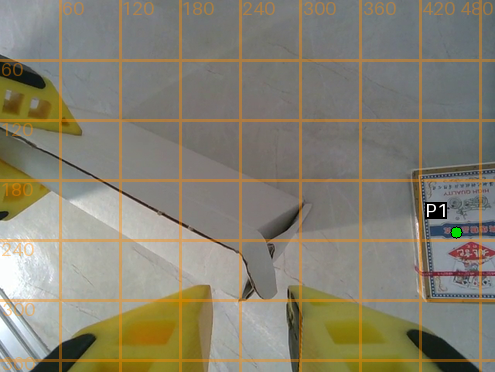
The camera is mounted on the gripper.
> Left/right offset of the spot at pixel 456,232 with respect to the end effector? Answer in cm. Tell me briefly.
It comes to 13.5 cm to the right.
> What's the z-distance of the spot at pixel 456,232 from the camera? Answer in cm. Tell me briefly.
I'd estimate 19.4 cm.
